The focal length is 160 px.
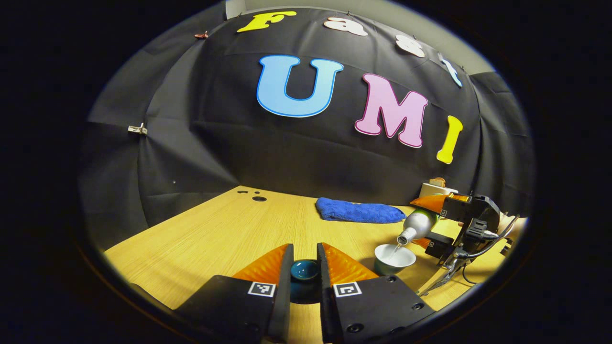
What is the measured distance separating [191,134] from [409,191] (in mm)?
1062

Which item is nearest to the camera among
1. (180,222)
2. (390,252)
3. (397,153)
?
(390,252)

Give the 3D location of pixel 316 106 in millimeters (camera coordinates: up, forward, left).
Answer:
(296, 516, -42)

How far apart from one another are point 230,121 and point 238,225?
0.451m

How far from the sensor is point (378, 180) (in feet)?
2.052

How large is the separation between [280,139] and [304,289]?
557mm

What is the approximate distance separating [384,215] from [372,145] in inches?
12.56

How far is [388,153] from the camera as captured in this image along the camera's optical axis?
0.584m

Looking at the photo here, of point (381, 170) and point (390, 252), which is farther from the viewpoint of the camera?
point (381, 170)

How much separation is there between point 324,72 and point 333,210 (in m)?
0.588

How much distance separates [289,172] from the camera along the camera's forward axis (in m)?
0.622

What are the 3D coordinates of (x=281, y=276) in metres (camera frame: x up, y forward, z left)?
(-0.075, 0.080, 0.015)

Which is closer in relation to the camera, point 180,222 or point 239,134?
point 180,222

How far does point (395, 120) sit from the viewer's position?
0.531m

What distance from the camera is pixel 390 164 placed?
23.65 inches

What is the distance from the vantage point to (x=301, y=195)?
2.172 ft

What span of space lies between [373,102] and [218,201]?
0.702 metres

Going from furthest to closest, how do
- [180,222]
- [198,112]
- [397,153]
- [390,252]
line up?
[397,153] > [198,112] > [180,222] > [390,252]

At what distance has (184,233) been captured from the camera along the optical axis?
20.3cm

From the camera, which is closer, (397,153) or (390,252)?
(390,252)

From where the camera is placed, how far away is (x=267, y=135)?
0.561 meters

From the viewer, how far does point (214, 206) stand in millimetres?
373

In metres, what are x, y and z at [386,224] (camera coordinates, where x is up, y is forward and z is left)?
(-0.183, 0.438, -0.273)
